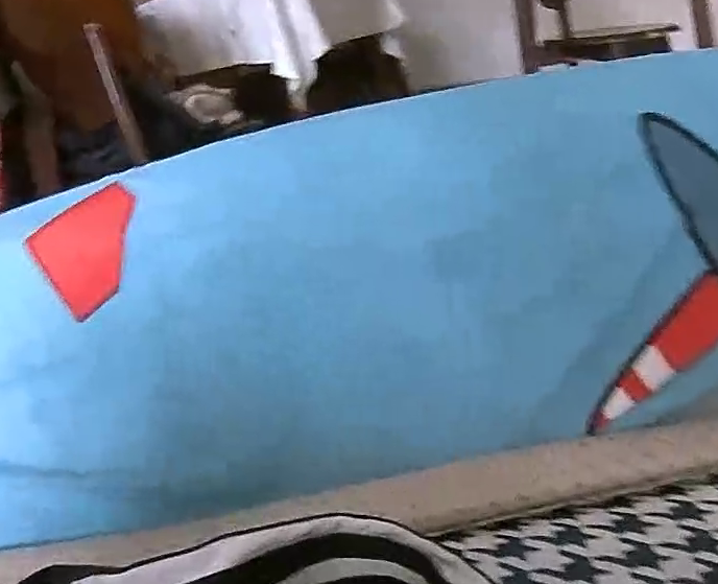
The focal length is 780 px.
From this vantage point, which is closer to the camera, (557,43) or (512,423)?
(512,423)

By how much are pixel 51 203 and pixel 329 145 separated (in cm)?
14.5

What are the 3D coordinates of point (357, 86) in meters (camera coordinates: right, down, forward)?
(-0.003, -0.625, 2.297)

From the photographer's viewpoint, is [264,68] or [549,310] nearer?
[549,310]

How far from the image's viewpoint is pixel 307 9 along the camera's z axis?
1.763 metres

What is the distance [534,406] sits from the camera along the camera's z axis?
338 mm

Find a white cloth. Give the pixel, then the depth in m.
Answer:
(274, 10), 1.749 m

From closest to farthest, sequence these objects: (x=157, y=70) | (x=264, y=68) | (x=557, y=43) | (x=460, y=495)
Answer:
(x=460, y=495)
(x=157, y=70)
(x=264, y=68)
(x=557, y=43)

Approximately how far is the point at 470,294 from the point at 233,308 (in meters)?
0.106

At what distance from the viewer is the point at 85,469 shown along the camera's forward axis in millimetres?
362

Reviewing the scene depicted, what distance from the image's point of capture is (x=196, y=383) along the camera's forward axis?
35.3 centimetres

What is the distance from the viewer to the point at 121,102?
1.373m

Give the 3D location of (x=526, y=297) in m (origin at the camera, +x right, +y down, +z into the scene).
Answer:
(0.073, 0.001, 0.336)

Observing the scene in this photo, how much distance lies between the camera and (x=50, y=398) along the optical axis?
360 mm

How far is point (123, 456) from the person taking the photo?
0.359 metres

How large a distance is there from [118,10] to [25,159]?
37.7cm

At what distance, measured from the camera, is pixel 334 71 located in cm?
208.2

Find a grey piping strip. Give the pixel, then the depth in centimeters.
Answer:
[702,460], 30.7 centimeters

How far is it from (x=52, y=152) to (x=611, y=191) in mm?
1387
